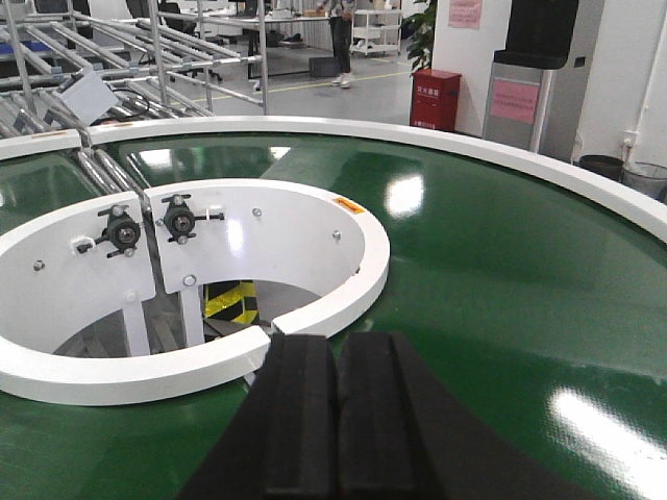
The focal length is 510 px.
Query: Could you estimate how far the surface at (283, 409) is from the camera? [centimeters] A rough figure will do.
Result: ~9 cm
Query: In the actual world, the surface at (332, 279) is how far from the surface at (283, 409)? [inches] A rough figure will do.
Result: ~36 in
